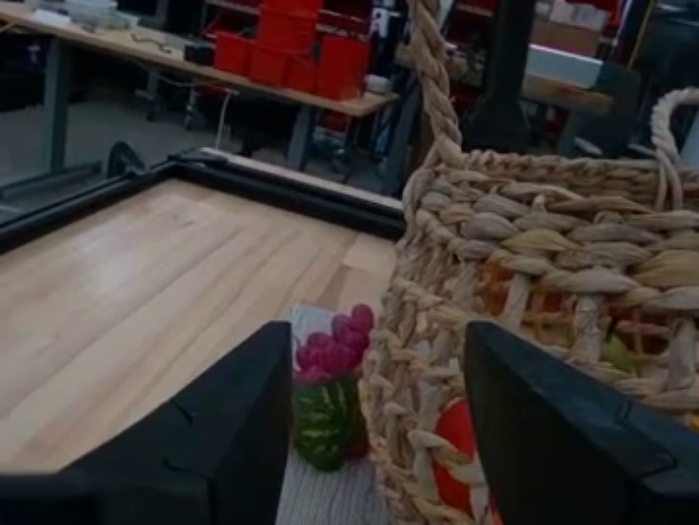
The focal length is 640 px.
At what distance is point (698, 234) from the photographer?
181mm

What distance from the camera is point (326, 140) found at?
331.5 centimetres

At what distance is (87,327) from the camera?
0.446 m

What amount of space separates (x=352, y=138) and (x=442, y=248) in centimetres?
320.1

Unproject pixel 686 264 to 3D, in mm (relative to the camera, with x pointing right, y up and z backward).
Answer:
(92, 0, -176)

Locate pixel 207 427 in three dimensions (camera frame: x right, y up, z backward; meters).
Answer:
(-0.015, -0.017, -0.067)

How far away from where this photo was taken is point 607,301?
0.182 m

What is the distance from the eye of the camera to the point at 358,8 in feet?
11.495

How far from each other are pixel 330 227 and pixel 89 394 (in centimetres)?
42.5

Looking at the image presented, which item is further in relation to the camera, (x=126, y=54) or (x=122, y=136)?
(x=122, y=136)

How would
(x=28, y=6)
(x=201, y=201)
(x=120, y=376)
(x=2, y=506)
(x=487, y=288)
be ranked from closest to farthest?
(x=2, y=506) < (x=487, y=288) < (x=120, y=376) < (x=201, y=201) < (x=28, y=6)

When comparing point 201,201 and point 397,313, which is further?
point 201,201

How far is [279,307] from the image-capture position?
54.2cm

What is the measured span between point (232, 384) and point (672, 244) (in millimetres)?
151

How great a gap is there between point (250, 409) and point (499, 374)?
3.7 centimetres

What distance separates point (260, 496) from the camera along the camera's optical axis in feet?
0.259

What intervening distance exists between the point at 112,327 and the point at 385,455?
293mm

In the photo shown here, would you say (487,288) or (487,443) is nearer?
(487,443)

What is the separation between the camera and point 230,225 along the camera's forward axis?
696 millimetres

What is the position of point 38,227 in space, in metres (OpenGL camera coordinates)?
(-0.282, 0.032, -0.564)

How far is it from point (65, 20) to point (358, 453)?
109.88 inches

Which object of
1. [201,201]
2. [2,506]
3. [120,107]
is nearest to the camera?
[2,506]

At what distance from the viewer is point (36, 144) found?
3506 mm
